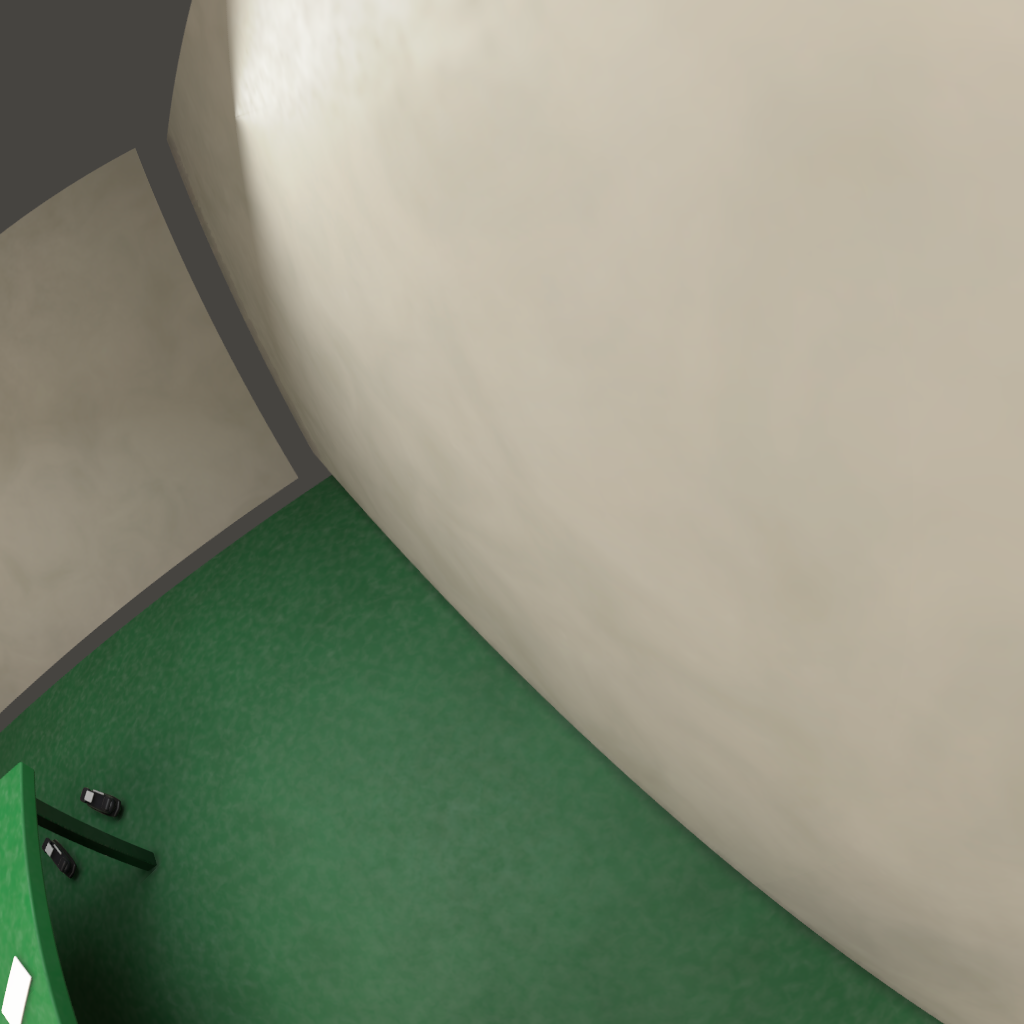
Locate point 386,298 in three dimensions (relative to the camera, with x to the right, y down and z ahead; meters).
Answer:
(-0.199, -0.339, 0.747)

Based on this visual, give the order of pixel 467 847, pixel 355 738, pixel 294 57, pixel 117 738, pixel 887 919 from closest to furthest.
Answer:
pixel 294 57
pixel 887 919
pixel 467 847
pixel 355 738
pixel 117 738

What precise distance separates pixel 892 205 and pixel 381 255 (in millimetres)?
663

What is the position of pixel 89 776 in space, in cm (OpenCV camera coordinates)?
(-208.9, 130.8, 166.9)

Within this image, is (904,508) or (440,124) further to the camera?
(440,124)

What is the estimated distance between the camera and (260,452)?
2.79 meters

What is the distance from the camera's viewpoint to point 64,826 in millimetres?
1016

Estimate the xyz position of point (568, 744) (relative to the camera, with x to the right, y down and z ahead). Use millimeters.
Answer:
(181, 745, 1516)

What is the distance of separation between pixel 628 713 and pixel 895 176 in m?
1.03

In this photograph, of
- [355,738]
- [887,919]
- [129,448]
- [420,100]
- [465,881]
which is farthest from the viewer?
[129,448]

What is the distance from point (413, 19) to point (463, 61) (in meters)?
0.09

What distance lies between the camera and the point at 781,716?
0.53 meters

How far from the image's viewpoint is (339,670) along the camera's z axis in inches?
75.38

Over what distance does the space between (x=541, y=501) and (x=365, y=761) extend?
53.80 inches

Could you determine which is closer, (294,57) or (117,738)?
(294,57)

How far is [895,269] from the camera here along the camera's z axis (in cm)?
19.2

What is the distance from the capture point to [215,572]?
8.361ft

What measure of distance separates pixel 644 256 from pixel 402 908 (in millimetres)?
1696

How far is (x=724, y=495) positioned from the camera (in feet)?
1.36

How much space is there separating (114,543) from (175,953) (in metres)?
2.23

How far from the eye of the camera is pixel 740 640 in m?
0.52

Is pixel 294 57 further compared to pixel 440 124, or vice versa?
pixel 294 57

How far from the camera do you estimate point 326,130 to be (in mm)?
554
